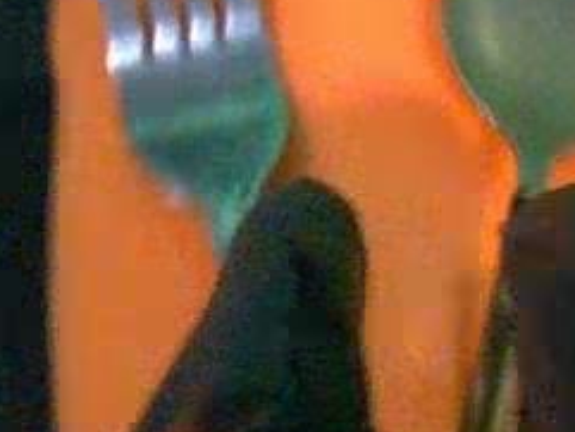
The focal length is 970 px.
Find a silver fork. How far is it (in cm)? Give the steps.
Location: (192, 65)
Edges: (106, 52), (264, 17)
Size in the image = √((264 - 106)² + (52 - 17)²) = 162 px
Actual size ≈ 2.4 cm
Depth = focal length × actual size / size in the image = 970 × 2.4 / 162 = 14.4 cm
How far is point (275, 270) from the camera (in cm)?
8.2
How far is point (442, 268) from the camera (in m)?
0.133
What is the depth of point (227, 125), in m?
0.138
